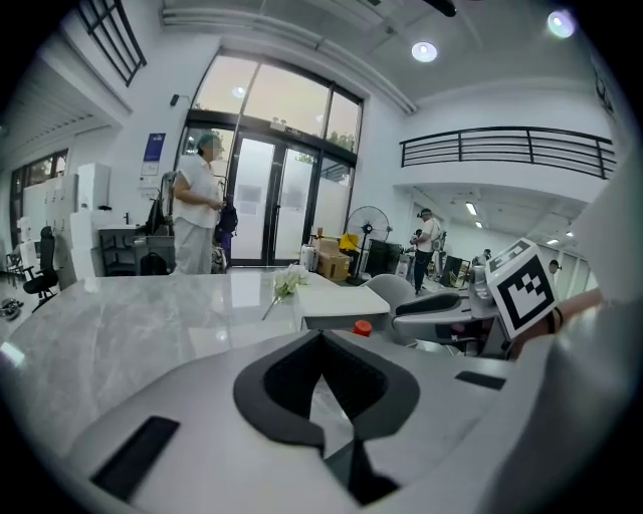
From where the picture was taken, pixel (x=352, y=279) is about 10.2ft away.
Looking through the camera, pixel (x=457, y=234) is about 16.1ft away.
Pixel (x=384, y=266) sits 10.8ft from the camera.
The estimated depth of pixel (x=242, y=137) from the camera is 6.7ft.
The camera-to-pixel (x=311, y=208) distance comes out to 10.2ft.
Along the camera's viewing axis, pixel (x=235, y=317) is 1.1ft out.
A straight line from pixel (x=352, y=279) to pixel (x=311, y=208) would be 5.6ft long.
